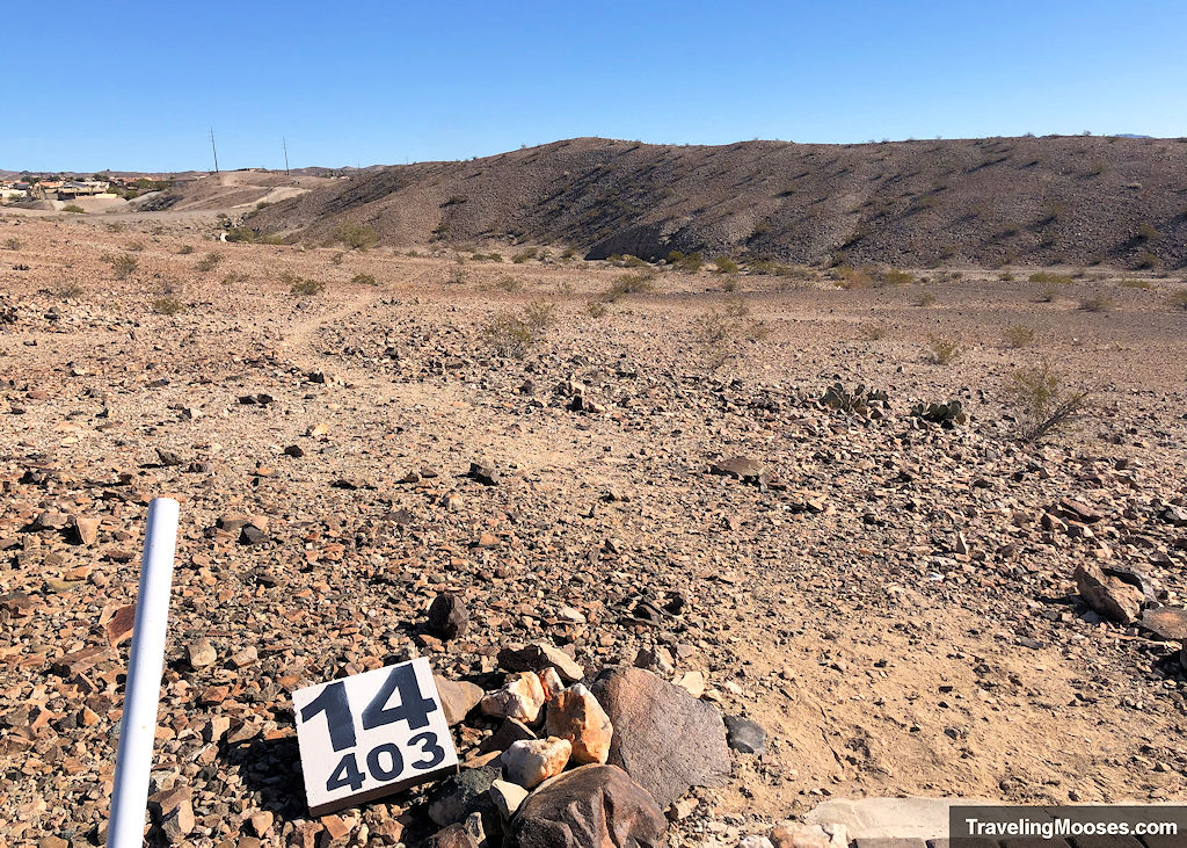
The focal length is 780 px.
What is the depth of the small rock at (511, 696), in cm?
392.8
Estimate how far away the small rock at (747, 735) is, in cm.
412.9
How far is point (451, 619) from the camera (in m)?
4.74
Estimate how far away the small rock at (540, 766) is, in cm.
344.5
